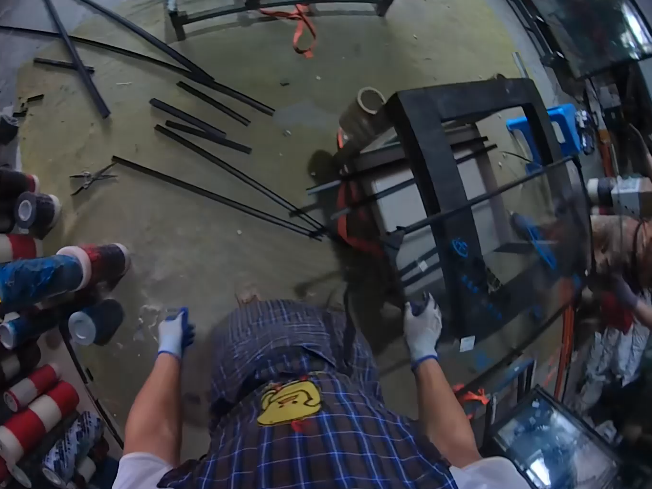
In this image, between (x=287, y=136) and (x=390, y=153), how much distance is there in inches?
19.74

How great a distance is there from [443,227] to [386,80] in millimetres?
1136

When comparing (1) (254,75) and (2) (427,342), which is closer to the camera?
(2) (427,342)

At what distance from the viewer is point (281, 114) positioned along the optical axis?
129.2cm

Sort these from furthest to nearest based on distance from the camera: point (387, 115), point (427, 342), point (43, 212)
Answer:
point (43, 212), point (387, 115), point (427, 342)

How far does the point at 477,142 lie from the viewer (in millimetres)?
1299

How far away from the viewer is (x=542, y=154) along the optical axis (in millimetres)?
899

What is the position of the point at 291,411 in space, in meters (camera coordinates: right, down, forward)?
(-0.028, 0.156, 0.242)

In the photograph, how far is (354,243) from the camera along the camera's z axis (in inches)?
53.42

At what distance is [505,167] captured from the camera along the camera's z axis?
63.04 inches

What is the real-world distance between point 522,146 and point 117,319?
271.0cm

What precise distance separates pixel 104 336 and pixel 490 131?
2544 mm

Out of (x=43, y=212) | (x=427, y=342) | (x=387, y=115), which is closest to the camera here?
(x=427, y=342)

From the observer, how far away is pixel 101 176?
1085mm

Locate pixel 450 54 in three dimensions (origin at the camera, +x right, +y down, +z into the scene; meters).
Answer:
(0.852, -1.212, 1.488)

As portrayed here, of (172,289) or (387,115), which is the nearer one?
(387,115)

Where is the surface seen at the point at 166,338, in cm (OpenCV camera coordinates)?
(-32.8, 19.6, 52.7)

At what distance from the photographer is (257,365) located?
0.440 meters

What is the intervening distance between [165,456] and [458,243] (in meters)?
0.747

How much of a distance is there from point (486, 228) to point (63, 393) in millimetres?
2238

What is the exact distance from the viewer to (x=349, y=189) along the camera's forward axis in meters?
1.294

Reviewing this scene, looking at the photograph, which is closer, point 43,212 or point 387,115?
point 387,115

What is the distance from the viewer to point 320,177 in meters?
1.331
